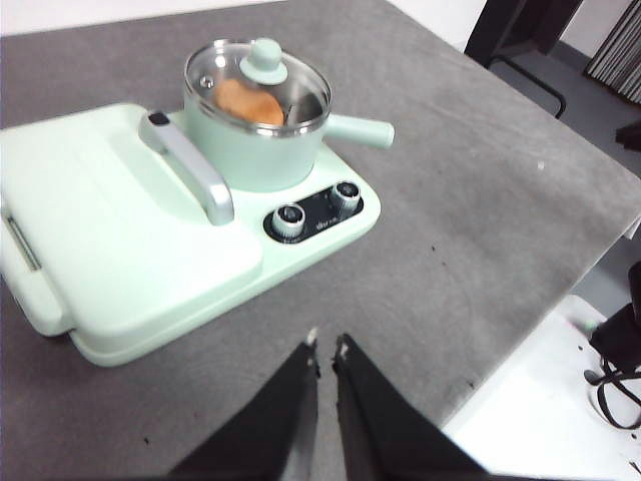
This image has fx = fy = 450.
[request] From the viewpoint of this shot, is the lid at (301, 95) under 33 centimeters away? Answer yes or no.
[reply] No
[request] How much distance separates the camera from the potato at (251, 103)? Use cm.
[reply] 47.2 centimeters
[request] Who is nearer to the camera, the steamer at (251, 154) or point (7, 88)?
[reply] The steamer at (251, 154)
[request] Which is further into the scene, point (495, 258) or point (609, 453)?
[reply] Point (495, 258)
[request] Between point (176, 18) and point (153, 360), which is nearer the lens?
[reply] Point (153, 360)
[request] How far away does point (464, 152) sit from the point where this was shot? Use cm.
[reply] 76.4 centimeters
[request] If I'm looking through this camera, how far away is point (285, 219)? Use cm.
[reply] 47.2 centimeters
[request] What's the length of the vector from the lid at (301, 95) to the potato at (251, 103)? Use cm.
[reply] 6.1 centimeters
